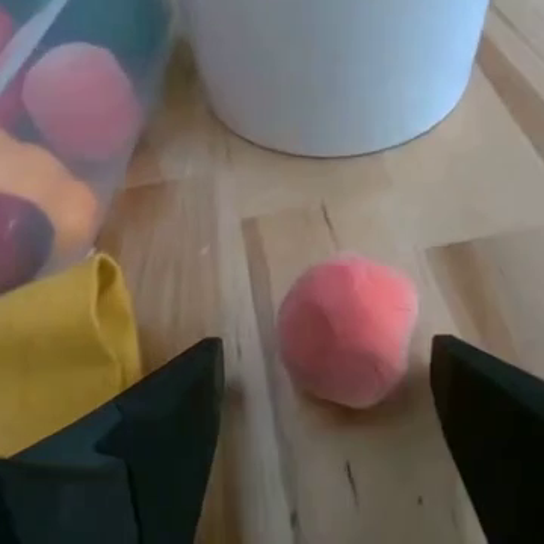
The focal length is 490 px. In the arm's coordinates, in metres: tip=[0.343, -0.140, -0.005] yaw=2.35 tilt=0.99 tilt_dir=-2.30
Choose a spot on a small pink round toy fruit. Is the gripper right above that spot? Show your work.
Small pink round toy fruit: at (349, 307)
Spot straight below the gripper: (335, 356)
Offset right in the picture ≈ 0.003 m
Offset up in the picture ≈ 0.003 m
Picture right, in the arm's axes = (cos(yaw), sin(yaw)) = (cos(2.35), sin(2.35)) = (-0.703, 0.711)
Picture up, in the arm's axes = (-sin(yaw), cos(yaw)) = (-0.711, -0.703)
Move = offset right × picture right + offset up × picture up = 0.003 × (-0.703, 0.711) + 0.003 × (-0.711, -0.703) = (-0.004, 0.000) m
Target = tip + move = (0.343, -0.140) + (-0.004, 0.000) = (0.339, -0.140) m
Length of the move = √((-0.004)² + 0.000²) = 0.004 m
Lined up (within 0.02 m)? 0.004 < 0.02, so yes
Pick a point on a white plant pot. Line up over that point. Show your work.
White plant pot: at (336, 74)
Spot straight below the gripper: (335, 356)
Offset right in the picture ≈ 0.003 m
Offset up in the picture ≈ 0.067 m
Picture right, in the arm's axes = (cos(yaw), sin(yaw)) = (cos(2.35), sin(2.35)) = (-0.703, 0.711)
Picture up, in the arm's axes = (-sin(yaw), cos(yaw)) = (-0.711, -0.703)
Move = offset right × picture right + offset up × picture up = 0.003 × (-0.703, 0.711) + 0.067 × (-0.711, -0.703) = (-0.050, -0.045) m
Target = tip + move = (0.343, -0.140) + (-0.050, -0.045) = (0.293, -0.185) m
Length of the move = √((-0.050)² + (-0.045)²) = 0.067 m
Lined up before moving (within 0.02 m)? 0.067 ≥ 0.02, so no
